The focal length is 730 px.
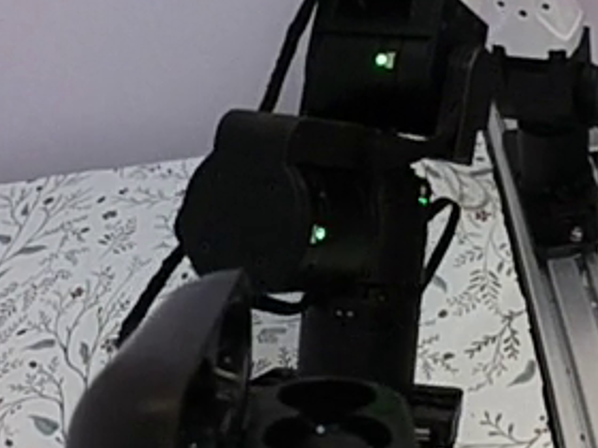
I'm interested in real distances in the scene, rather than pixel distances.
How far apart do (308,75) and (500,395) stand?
246mm

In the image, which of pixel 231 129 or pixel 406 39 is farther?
pixel 406 39

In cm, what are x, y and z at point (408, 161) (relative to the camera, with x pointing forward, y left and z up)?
(30.6, -4.7, 2.6)

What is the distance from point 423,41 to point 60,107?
663mm

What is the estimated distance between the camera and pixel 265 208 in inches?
10.31

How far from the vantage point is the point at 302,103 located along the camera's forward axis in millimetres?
336

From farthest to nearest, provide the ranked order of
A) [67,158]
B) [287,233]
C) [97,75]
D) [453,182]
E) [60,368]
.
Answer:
[67,158], [97,75], [453,182], [60,368], [287,233]

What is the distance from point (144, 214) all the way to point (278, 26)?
0.821 feet

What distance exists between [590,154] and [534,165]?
47 mm

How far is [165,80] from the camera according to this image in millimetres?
827

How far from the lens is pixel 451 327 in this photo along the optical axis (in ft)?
1.666

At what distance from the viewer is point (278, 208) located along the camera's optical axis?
0.850 ft

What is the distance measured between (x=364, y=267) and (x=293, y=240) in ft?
0.155

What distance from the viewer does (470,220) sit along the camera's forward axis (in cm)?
60.6

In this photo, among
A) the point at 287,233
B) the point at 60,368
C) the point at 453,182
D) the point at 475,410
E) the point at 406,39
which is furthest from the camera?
the point at 453,182

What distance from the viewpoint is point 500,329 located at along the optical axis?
1.624ft

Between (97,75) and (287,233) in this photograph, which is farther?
(97,75)

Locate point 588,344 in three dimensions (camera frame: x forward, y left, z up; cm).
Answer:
(46.1, -19.3, -8.5)

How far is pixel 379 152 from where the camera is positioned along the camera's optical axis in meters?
0.291

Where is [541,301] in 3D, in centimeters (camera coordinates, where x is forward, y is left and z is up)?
(50.5, -17.4, -5.9)

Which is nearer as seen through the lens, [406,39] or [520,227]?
[406,39]

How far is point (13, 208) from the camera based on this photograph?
0.804 m

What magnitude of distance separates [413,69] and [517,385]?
24.3 cm
